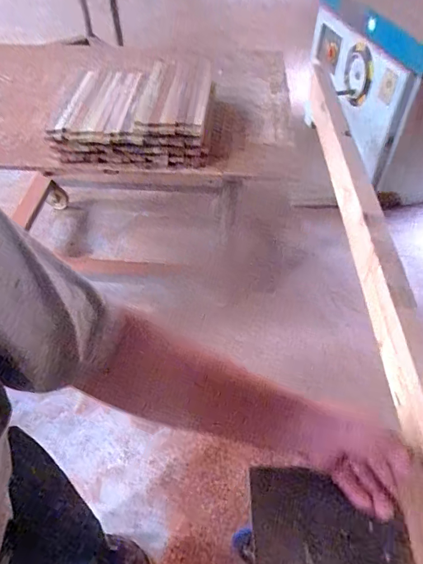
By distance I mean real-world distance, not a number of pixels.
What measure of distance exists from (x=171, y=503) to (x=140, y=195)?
118.3 centimetres

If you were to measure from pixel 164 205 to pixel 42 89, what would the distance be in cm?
65.5

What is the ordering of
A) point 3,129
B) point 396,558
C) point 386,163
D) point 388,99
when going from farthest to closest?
point 386,163 > point 388,99 > point 3,129 > point 396,558

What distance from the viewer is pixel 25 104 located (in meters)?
1.22

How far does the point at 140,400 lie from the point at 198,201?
1367mm

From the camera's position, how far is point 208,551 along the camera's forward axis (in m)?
1.13

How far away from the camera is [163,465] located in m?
1.26

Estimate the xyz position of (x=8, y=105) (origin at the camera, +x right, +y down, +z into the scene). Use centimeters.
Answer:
(-59.4, -51.7, 120.8)

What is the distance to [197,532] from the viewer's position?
3.790 ft

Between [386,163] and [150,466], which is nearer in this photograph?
[150,466]

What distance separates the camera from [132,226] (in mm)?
1795

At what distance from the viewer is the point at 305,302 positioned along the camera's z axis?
172.3cm

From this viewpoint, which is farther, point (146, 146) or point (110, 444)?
point (110, 444)

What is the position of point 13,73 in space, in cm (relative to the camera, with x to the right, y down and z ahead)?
(-59.7, -62.7, 124.2)

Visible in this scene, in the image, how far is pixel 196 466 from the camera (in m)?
1.25

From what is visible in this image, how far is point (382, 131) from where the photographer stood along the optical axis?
1942 millimetres

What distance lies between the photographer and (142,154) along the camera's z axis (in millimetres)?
984

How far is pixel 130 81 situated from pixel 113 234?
2.703ft

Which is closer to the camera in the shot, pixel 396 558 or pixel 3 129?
pixel 396 558

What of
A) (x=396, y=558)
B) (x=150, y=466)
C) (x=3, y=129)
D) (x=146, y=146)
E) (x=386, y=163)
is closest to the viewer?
(x=396, y=558)

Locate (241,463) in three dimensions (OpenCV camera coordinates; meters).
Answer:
(0.090, 0.546, 1.244)

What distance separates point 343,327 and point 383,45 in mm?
993

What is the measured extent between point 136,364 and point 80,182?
152.8 cm
